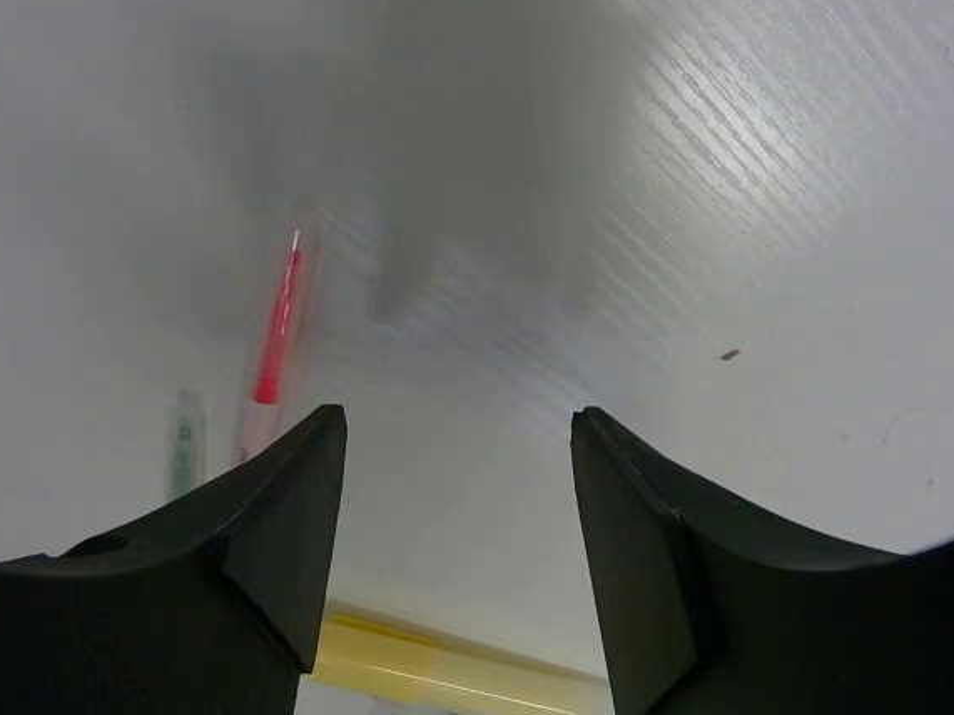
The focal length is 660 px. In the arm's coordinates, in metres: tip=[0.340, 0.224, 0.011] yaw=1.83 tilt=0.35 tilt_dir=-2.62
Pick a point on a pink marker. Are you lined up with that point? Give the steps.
Pink marker: at (284, 318)
Going straight down, the gripper lands at: (467, 354)
Gap right in the image: about -0.048 m
Gap up in the image: about 0.010 m
Image right, in the arm's axes = (cos(yaw), sin(yaw)) = (cos(1.83), sin(1.83)) = (-0.256, 0.967)
Image up, in the arm's axes = (-sin(yaw), cos(yaw)) = (-0.967, -0.256)
Move = gap right * image right + gap up * image up = -0.048 * (-0.256, 0.967) + 0.010 * (-0.967, -0.256) = (0.003, -0.049) m
Target = tip + move = (0.340, 0.224) + (0.003, -0.049) = (0.343, 0.175) m
Distance to move = sqrt(0.003^2 + (-0.049)^2) = 0.049 m
Lined up (within 0.02 m)? 0.049 >= 0.02, so no
